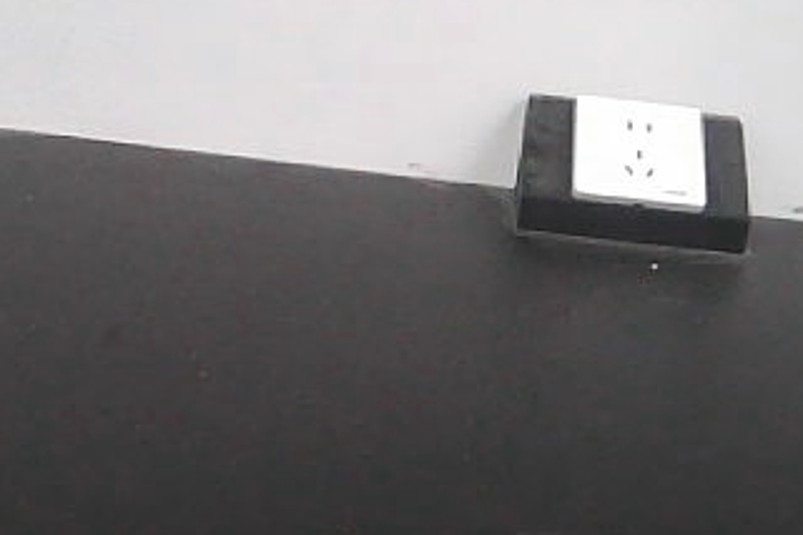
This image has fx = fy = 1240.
What's the wall socket seen at (636,149)'s width? 8.4 cm
Find the depth of the wall socket seen at (636,149). 79.6 cm
